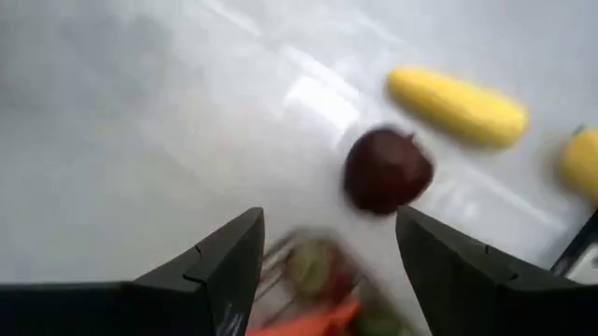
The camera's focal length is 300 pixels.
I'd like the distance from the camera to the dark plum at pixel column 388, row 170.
23.2 centimeters
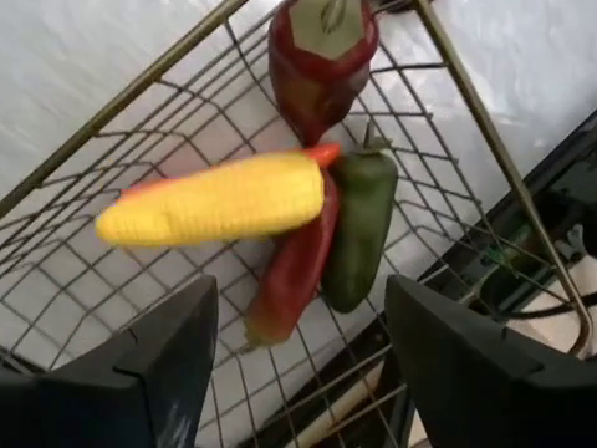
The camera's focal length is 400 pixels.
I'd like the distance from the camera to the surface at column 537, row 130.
27.7 centimeters
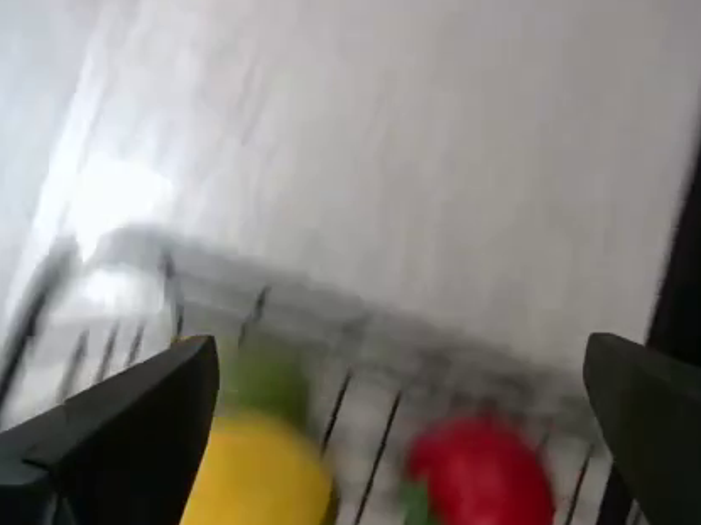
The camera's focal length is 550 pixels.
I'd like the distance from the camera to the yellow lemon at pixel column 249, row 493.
20.2 centimeters
